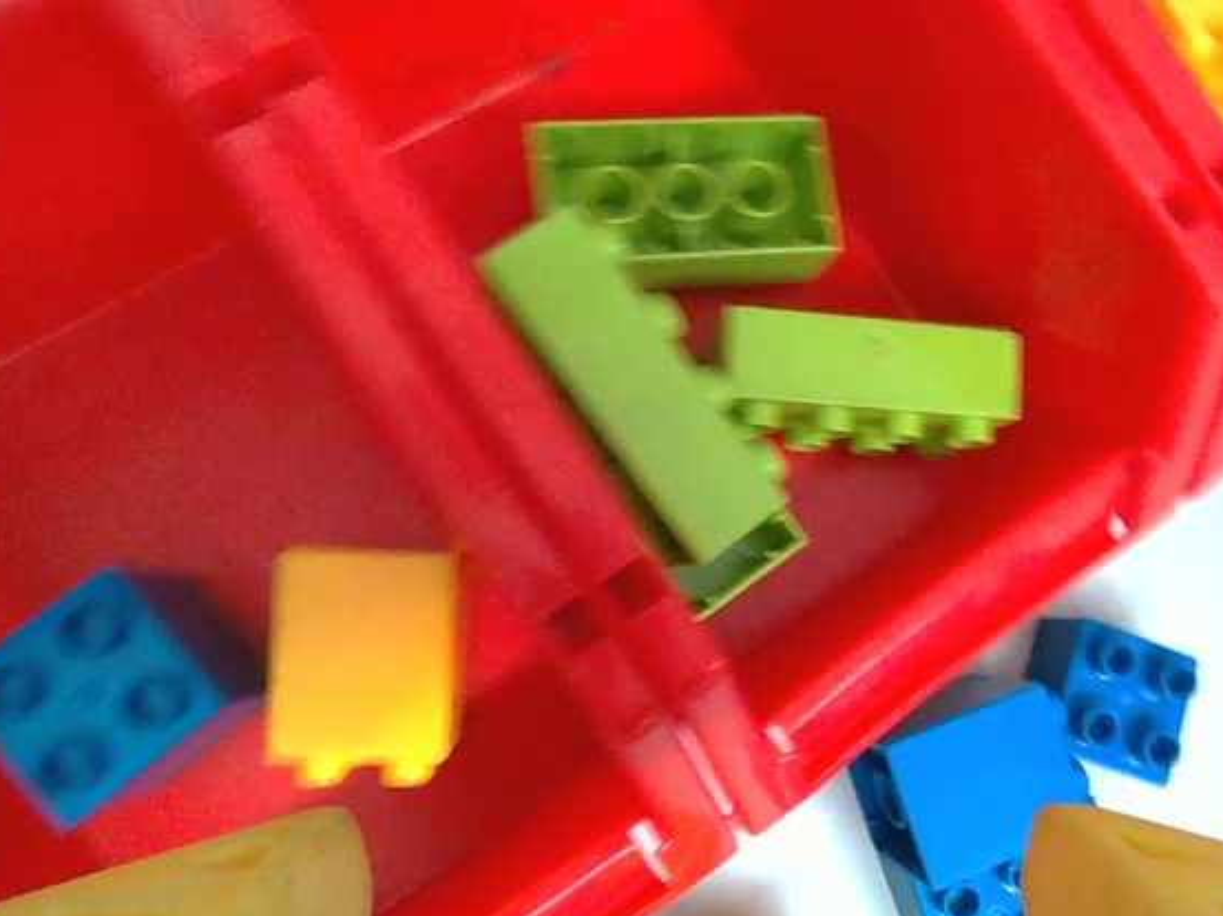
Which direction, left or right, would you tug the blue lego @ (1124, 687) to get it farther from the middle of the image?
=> Right.
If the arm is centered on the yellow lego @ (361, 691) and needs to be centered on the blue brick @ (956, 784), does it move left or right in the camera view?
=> Right.
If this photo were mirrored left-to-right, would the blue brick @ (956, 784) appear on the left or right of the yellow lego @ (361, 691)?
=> Left.
